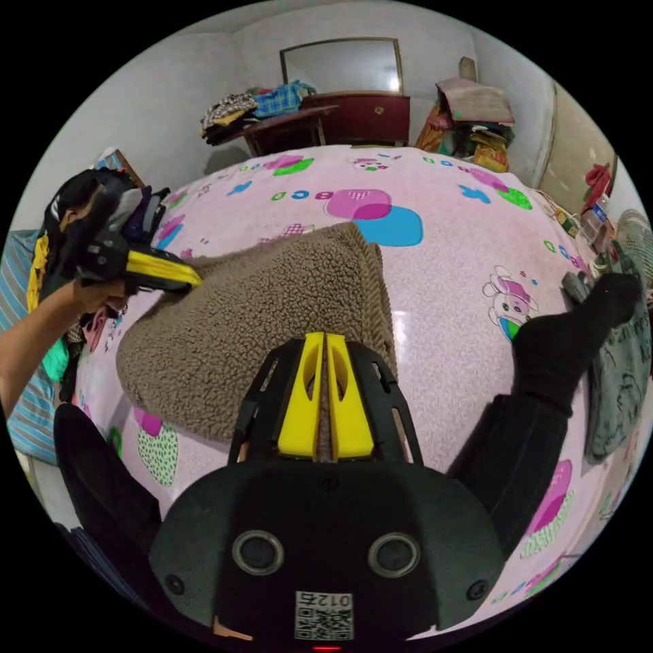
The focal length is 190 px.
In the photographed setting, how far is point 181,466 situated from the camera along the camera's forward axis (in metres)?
0.192

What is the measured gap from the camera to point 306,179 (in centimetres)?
41.0

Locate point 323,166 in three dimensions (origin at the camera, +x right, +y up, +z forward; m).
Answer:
(-0.011, 0.485, 0.434)

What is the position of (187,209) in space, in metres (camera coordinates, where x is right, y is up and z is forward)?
(-0.550, 0.486, 0.534)

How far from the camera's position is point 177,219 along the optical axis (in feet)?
1.700

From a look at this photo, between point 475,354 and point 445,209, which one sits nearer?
point 475,354

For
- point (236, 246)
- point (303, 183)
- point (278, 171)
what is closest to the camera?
point (236, 246)

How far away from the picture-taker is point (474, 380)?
0.182 metres

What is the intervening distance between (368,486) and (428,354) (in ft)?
0.636

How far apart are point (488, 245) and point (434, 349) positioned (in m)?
0.245

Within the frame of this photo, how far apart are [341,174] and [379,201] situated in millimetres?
176

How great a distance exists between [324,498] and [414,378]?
0.607ft

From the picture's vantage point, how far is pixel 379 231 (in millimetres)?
291

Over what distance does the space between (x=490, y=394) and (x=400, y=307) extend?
0.160 metres

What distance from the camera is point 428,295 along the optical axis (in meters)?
0.232

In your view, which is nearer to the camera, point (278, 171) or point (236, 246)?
point (236, 246)

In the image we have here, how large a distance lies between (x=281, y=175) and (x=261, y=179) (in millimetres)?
78

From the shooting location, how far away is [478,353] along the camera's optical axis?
0.631 ft

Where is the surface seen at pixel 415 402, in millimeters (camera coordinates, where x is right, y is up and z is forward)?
(96, -75, 187)

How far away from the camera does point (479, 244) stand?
9.89 inches

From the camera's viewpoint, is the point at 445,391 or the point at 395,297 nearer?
the point at 445,391

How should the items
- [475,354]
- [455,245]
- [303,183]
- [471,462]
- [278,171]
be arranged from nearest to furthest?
[471,462] < [475,354] < [455,245] < [303,183] < [278,171]

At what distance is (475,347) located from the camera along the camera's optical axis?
0.196 m
